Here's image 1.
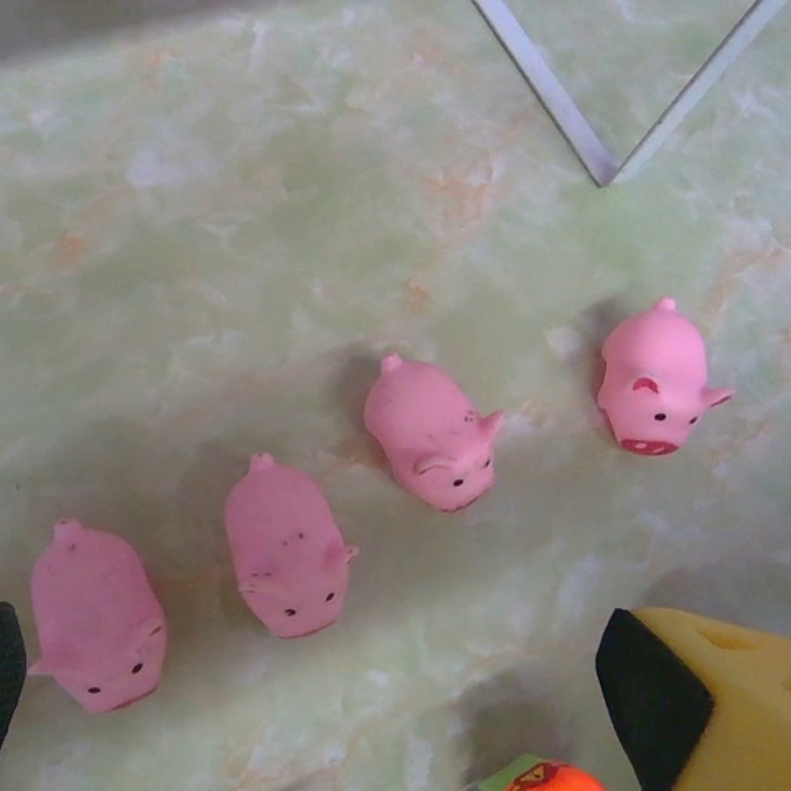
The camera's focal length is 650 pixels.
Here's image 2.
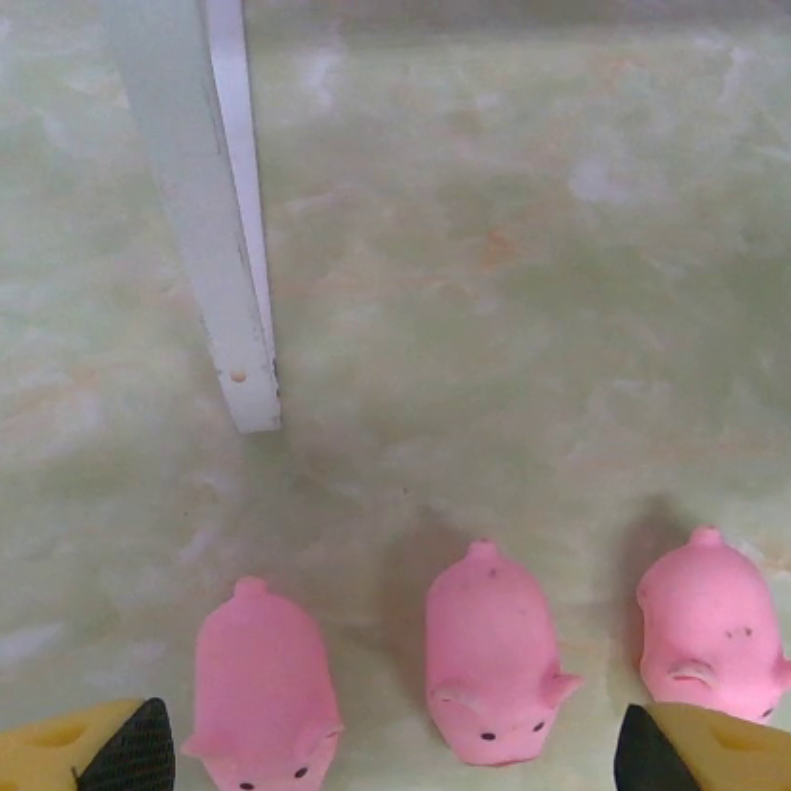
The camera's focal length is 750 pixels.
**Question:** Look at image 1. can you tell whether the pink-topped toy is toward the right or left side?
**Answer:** right

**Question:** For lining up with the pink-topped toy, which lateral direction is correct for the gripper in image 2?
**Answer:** left

